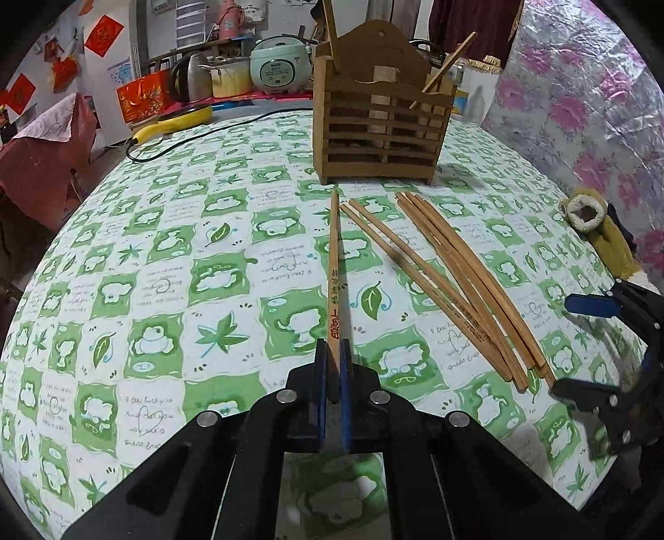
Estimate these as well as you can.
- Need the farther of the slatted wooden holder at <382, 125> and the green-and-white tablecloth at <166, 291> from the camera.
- Looks like the slatted wooden holder.
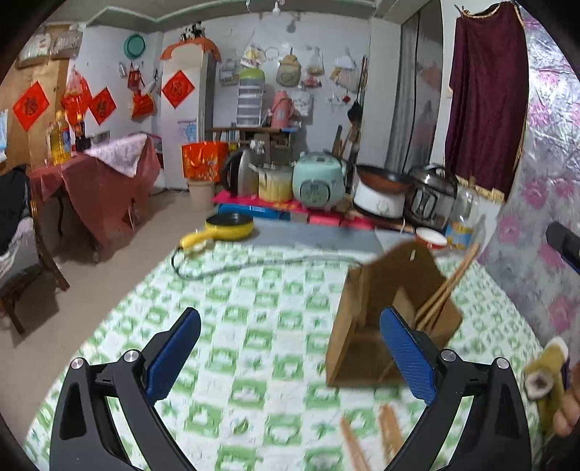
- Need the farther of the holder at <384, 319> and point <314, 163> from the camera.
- Looks like point <314, 163>.
